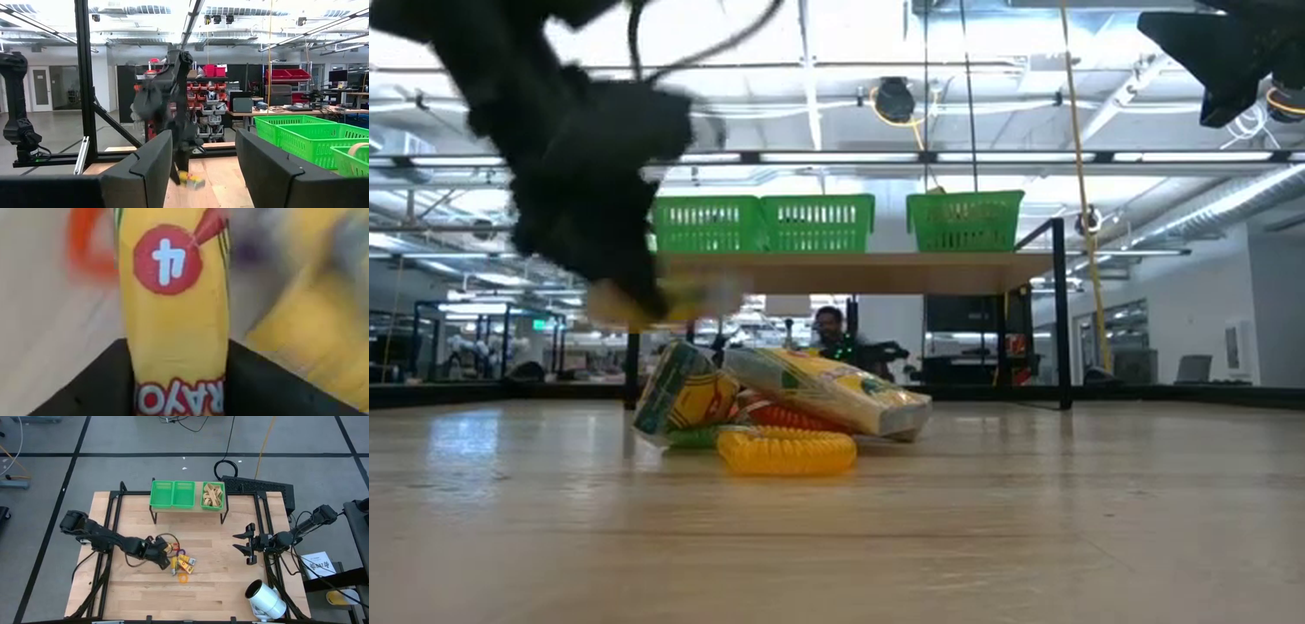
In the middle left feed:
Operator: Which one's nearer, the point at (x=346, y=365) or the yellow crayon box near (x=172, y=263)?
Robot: Closer: the yellow crayon box near (x=172, y=263)
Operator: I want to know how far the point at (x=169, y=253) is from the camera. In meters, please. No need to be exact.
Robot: The depth is 0.08 m.
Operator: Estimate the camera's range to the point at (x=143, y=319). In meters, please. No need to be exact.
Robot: 0.08 m, roughly.
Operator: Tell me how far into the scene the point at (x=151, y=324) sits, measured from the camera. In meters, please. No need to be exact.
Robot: It's 0.08 m away.
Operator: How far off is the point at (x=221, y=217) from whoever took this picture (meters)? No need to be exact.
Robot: I'd say 0.09 m.
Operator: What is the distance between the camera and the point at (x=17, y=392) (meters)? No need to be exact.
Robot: The camera is 0.15 m from the point at (x=17, y=392).
